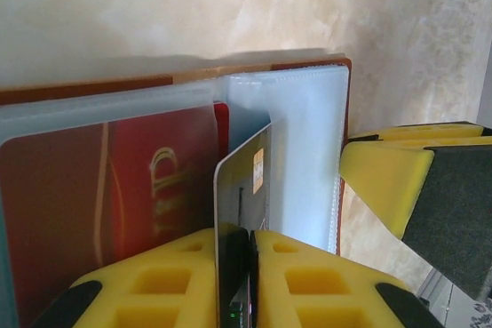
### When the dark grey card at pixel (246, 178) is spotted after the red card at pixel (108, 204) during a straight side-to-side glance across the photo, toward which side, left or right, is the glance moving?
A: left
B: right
B: right

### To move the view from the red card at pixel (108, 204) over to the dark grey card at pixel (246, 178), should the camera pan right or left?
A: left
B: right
B: right

